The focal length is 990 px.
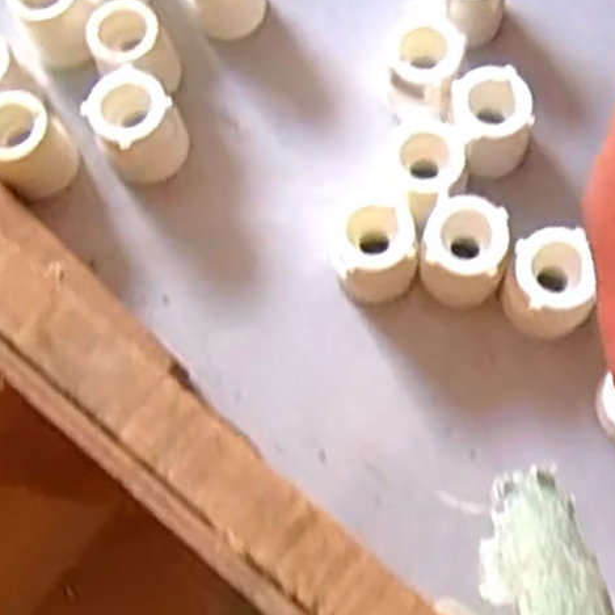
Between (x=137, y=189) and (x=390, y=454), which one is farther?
(x=137, y=189)

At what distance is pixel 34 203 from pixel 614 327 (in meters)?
0.326

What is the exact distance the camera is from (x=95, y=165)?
0.499m

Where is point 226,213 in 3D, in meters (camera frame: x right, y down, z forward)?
(-0.039, -0.046, 0.484)

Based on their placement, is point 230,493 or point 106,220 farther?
point 106,220

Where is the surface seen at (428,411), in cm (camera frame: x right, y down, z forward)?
(5.5, 4.7, 45.6)

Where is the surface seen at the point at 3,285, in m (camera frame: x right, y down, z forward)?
(-0.061, -0.005, 0.206)

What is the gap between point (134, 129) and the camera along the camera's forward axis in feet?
1.483

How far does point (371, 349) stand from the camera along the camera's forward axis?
0.464 metres

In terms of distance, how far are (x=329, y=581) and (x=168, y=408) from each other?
0.044 meters

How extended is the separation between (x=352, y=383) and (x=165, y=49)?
0.636ft

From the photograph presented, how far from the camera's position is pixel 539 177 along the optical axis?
48.1 centimetres

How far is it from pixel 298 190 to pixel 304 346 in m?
0.077

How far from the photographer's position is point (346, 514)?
0.440m

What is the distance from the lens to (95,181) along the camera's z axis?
501 mm

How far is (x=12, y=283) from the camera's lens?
205 millimetres

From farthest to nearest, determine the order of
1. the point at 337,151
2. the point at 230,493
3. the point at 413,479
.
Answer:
the point at 337,151, the point at 413,479, the point at 230,493

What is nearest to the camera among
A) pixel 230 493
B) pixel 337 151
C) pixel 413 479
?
pixel 230 493

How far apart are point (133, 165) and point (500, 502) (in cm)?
29.1

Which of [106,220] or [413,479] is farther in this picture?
[106,220]

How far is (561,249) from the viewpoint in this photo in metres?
0.418

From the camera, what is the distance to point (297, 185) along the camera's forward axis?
1.584 ft

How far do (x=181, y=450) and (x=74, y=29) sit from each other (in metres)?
0.364
